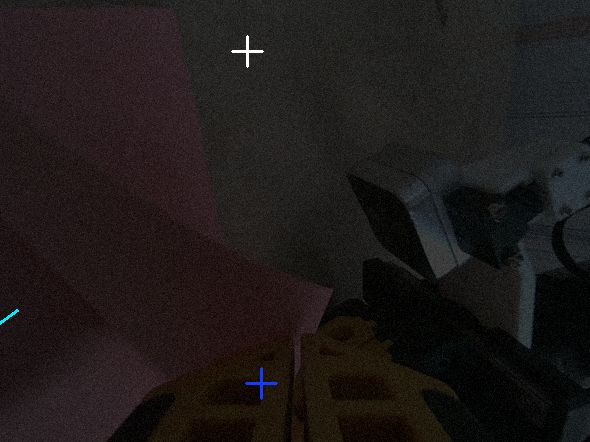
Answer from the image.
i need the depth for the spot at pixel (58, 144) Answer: I'd estimate 79 mm.
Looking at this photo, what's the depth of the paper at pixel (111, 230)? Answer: Somewhere near 75 mm.
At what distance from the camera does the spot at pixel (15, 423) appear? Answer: Looks like 82 mm.
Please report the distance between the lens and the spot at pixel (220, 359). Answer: 77 mm or so.
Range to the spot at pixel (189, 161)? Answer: The depth is 109 mm.
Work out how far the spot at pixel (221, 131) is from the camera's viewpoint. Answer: That's 117 mm.
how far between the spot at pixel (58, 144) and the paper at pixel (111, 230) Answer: approx 24 mm
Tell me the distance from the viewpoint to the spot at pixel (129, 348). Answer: 101 mm, roughly.
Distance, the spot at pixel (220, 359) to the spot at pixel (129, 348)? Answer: Just about 40 mm.
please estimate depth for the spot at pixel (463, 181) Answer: Depth: 113 mm.
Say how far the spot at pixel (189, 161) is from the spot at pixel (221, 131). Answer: I get 16 mm.
